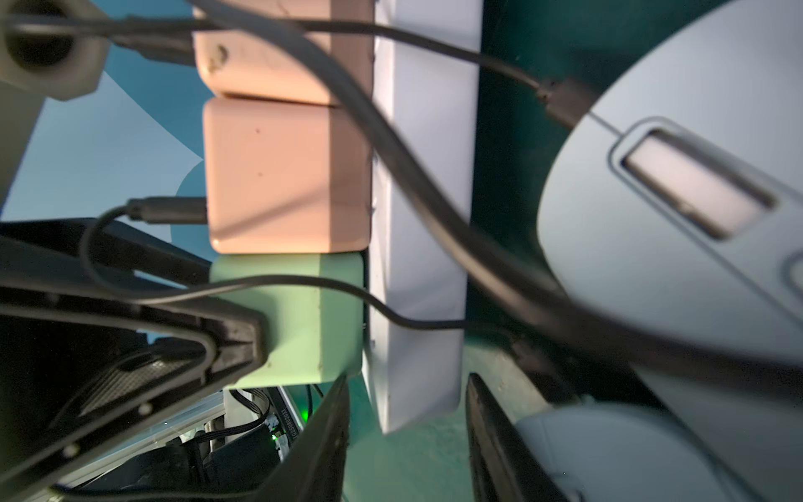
[request] lateral delta fingertips to the green adapter at (313, 331)
[reply] Left: 0.026 m.
[request] how much further does the gripper need to advance to be level with the white power strip at (445, 142)
[reply] 0.015 m.
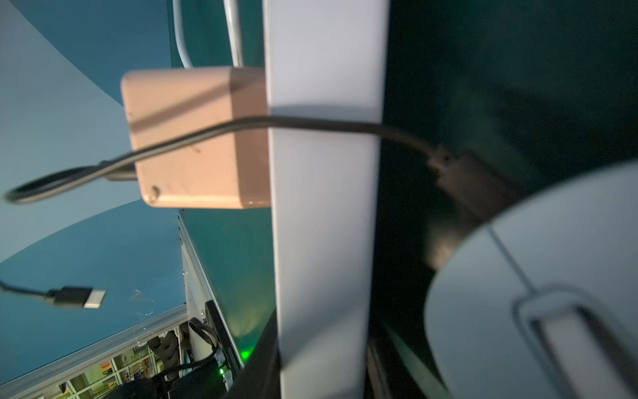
[request] lateral delta fingertips to the white power strip at (324, 172)
[reply] Right: 0.001 m.
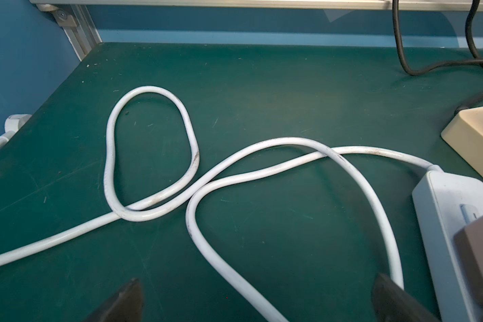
[request] lateral delta fingertips to the white power strip at (446, 204)
[reply] Right: 0.134 m.
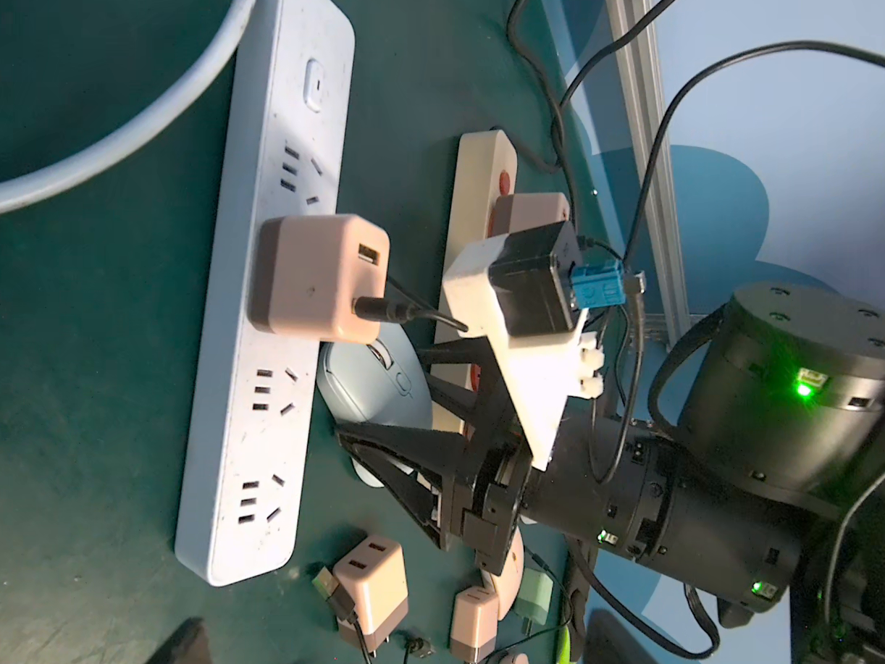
[request] lateral delta fingertips to the pink charger at (318, 276)
[reply] Left: 0.028 m.
